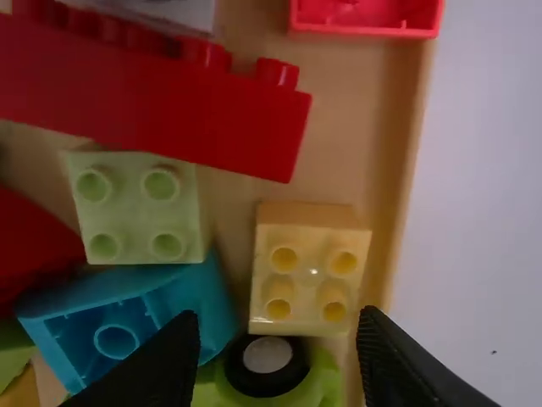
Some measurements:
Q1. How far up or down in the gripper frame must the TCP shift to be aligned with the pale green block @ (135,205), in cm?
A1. 3.5 cm up

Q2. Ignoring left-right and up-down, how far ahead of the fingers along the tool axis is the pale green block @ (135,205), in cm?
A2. About 0.7 cm

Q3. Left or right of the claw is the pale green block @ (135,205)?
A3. Left

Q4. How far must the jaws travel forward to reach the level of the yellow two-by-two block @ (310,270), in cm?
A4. About 0.7 cm

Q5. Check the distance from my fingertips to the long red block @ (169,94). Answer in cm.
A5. About 6.8 cm

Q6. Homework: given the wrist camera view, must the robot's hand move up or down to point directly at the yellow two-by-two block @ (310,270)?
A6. Up

